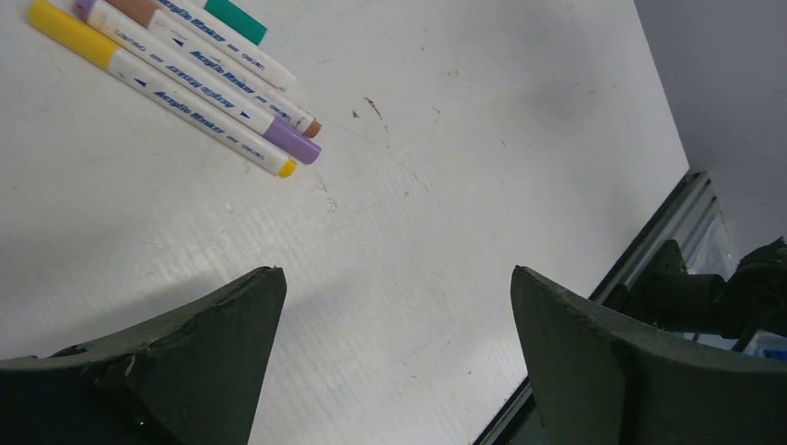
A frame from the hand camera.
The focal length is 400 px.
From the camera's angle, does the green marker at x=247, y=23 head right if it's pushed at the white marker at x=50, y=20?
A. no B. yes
A.

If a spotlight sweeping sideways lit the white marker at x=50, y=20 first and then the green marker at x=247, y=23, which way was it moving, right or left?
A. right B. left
A.

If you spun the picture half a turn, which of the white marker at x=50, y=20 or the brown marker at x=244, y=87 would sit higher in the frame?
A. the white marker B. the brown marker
B.

